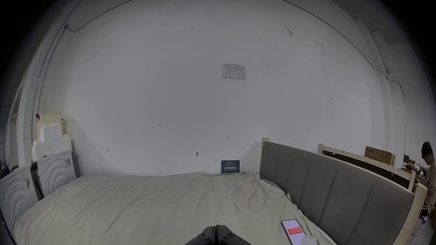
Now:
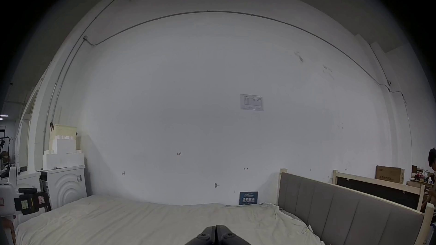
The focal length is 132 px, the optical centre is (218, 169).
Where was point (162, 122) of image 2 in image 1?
[143, 96]
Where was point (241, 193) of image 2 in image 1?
[222, 162]
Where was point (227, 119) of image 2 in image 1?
[208, 88]
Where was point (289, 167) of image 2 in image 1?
[271, 137]
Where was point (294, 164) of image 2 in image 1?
[277, 134]
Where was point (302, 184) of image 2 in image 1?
[281, 151]
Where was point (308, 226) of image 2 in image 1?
[286, 194]
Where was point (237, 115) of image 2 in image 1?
[218, 84]
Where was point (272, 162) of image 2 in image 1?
[254, 131]
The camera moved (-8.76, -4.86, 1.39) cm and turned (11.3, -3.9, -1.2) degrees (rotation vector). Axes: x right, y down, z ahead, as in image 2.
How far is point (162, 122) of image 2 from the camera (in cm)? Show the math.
Match in image 1: (143, 96)
Lens distortion: too large to triangulate
Depth by eye ≈ 112.4 cm
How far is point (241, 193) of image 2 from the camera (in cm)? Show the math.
Match in image 1: (222, 162)
Lens distortion: small
Without the rotation = (222, 162) rotated by (-11.3, 3.9, 1.2) degrees = (231, 188)
Shift in x = 231 - 241 = -10 px
Pixels from centre = 231 - 218 = 13 px
Depth = (focal length · move right - pixels from centre · move ahead) / shift = (132 · (-8.76) - 13 · 1.39) / (-10) = (-1156.32 - 18.07) / (-10) = -1174.39 / (-10) = 117.4 cm
